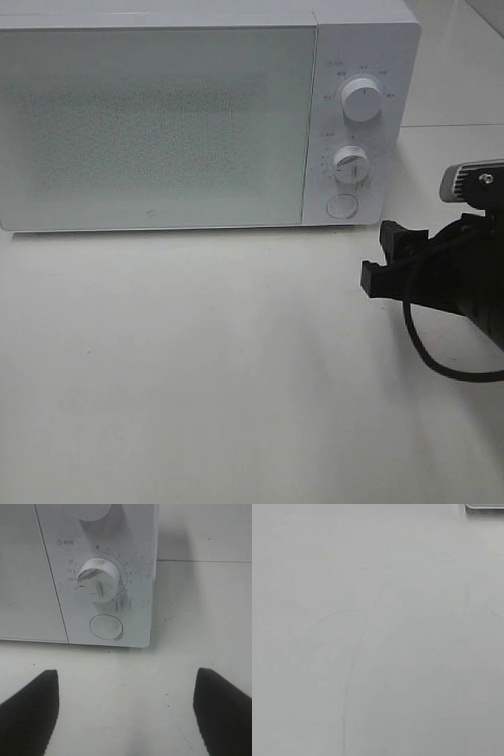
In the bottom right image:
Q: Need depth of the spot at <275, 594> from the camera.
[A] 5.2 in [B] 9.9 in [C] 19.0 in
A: C
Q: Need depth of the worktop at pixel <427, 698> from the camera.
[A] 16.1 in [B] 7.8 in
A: A
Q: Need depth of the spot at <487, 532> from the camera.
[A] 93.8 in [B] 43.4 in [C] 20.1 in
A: C
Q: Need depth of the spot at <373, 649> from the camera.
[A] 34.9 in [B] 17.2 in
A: B
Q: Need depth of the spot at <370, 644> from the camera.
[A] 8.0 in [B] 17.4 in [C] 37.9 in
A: B
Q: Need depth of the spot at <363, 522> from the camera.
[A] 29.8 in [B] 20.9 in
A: B
